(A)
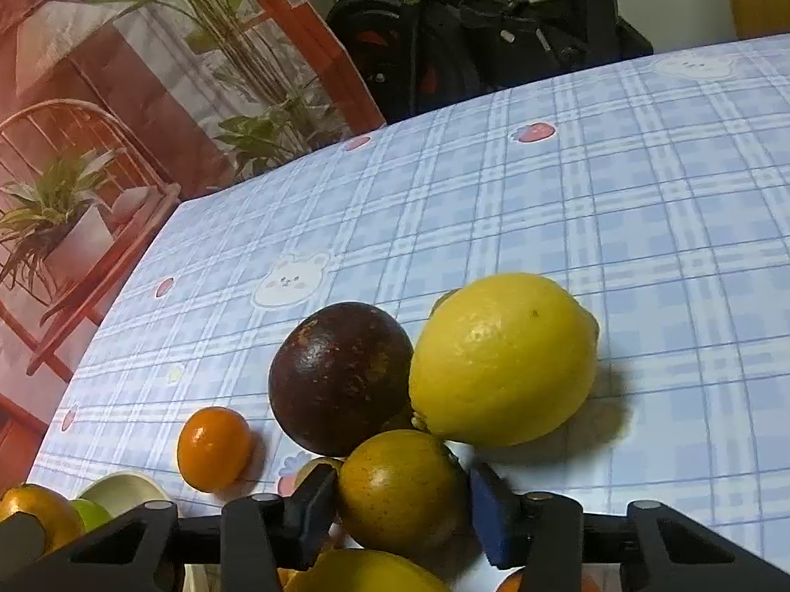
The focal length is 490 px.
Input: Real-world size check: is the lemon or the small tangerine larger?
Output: the lemon
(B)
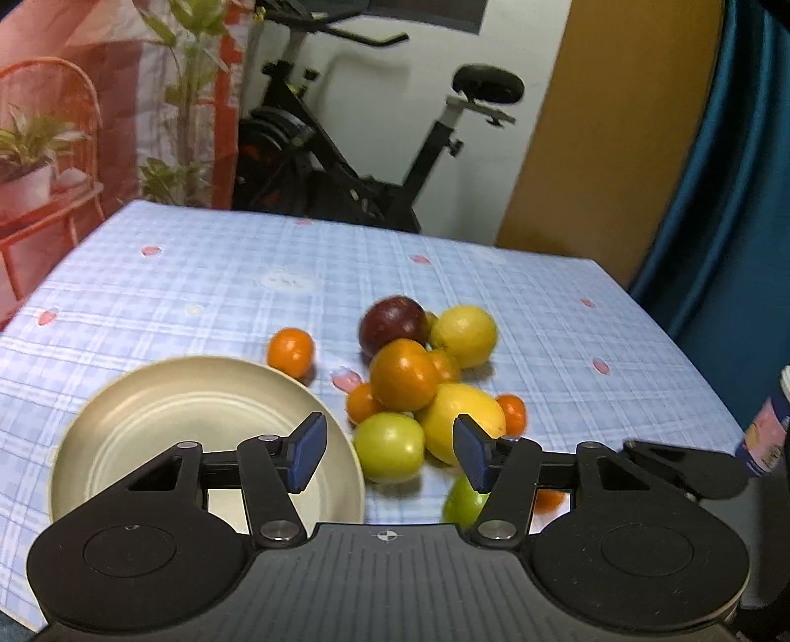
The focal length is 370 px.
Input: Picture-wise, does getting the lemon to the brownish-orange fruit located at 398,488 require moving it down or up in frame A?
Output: down
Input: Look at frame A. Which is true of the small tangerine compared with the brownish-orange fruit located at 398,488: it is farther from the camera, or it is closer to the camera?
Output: farther
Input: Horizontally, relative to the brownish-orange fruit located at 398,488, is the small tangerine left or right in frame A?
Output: left
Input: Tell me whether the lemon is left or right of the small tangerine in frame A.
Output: right
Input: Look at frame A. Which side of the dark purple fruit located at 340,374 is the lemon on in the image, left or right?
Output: right
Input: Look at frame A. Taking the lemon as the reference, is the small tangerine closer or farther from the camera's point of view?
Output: farther
